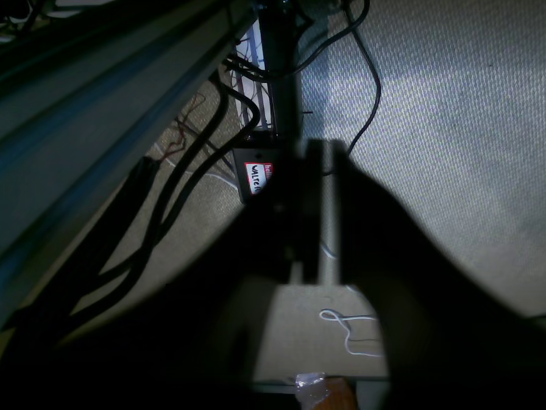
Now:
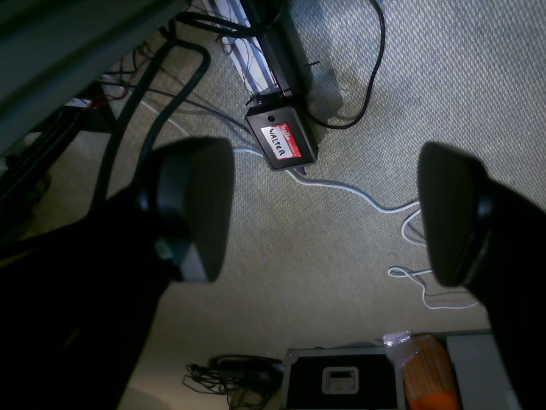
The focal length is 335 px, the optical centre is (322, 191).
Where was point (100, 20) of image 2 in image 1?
[180, 65]
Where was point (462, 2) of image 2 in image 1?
[445, 98]
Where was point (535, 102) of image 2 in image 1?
[481, 190]
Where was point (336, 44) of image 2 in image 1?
[332, 101]
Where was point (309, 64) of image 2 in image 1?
[303, 112]
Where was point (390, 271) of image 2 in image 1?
[322, 313]
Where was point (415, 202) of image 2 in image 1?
hidden
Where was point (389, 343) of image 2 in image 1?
[300, 383]
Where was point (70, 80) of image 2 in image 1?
[152, 126]
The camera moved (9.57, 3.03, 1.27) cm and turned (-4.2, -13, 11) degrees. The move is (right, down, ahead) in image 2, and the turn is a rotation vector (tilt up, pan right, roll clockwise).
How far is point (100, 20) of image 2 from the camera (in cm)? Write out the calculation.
In image 1: (180, 65)
Lens distortion: small
With the camera's turn undone = (180, 65) rotated by (4.2, 13, -11) degrees = (238, 68)
Disparity in x = 238 - 100 = 138 px
Pixels from centre = 238 - 322 = -84 px
Depth = (focal length × move right - pixels from centre × move ahead) / disparity = (335 × 9.57 - (-84) × 1.27) / 138 = (3205.95 - (-106.68)) / 138 = 3312.63 / 138 = 24.0 cm
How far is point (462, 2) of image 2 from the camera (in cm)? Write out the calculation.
In image 1: (445, 98)
Lens distortion: small
With the camera's turn undone = (445, 98) rotated by (4.2, 13, -11) degrees = (519, 25)
Disparity in x = 519 - 462 = 57 px
Pixels from centre = 519 - 322 = 197 px
Depth = (focal length × move right - pixels from centre × move ahead) / disparity = (335 × 9.57 - 197 × 1.27) / 57 = (3205.95 - 250.19) / 57 = 2955.76 / 57 = 51.9 cm
